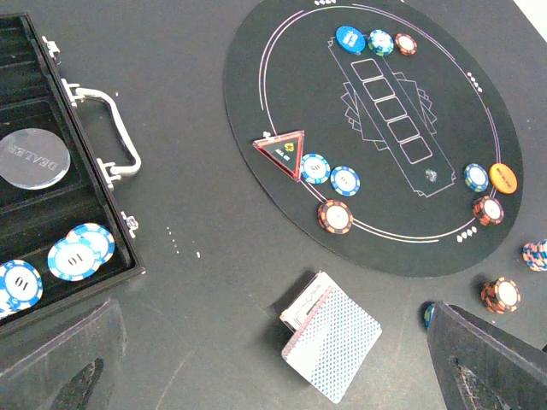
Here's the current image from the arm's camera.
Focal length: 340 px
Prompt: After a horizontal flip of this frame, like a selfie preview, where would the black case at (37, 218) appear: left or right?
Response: right

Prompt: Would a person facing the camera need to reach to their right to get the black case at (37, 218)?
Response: yes

